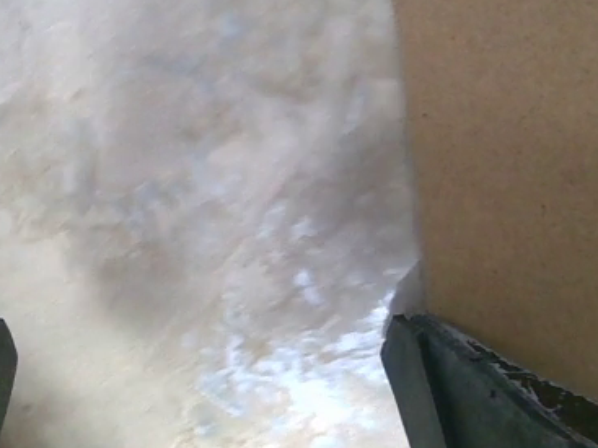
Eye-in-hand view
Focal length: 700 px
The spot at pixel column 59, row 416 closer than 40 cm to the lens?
yes
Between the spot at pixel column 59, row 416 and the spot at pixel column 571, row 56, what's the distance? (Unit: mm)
I'd say 161 mm.
